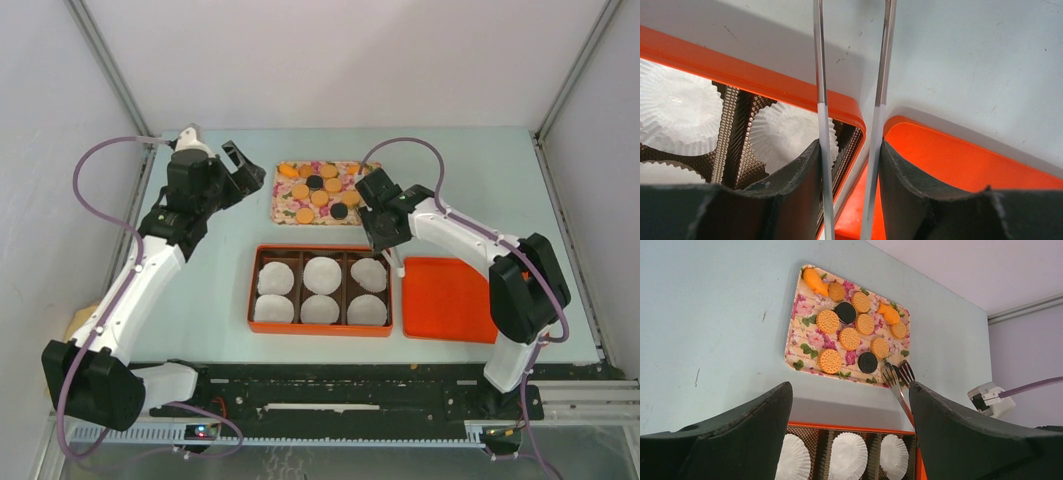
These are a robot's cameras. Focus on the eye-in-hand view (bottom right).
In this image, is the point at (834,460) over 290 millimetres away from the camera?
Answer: Yes
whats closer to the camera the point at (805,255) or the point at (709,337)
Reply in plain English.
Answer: The point at (709,337) sits closer.
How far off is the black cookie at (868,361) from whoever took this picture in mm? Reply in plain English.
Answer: Estimated at 459 millimetres.
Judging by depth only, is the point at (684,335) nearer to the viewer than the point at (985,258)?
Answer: Yes
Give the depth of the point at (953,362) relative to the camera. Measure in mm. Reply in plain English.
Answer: Maybe 651 millimetres.
